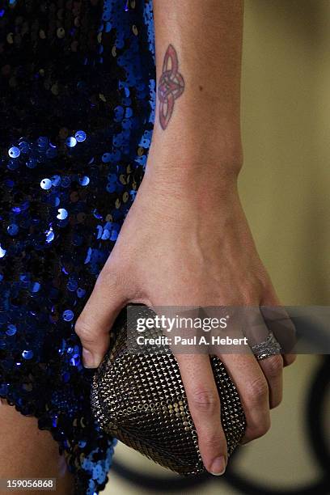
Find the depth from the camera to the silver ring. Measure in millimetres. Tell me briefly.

Roughly 553 mm.

